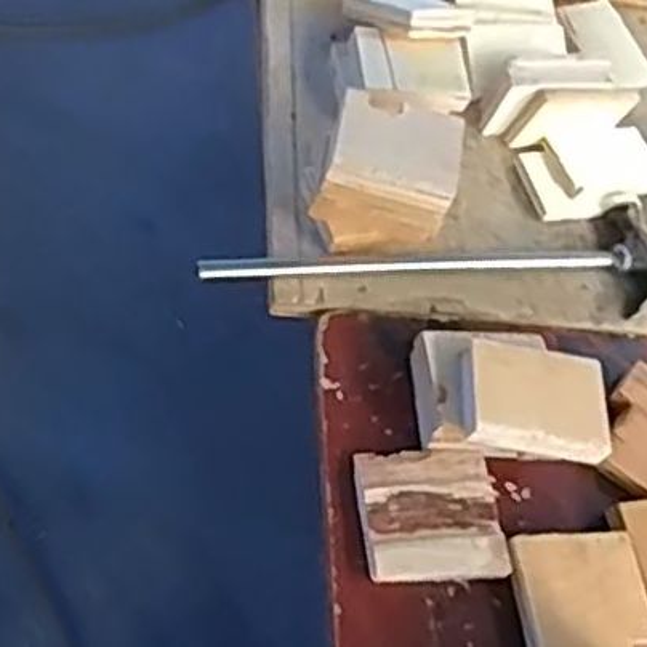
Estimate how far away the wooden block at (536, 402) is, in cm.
64.2
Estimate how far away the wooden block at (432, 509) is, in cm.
63.9
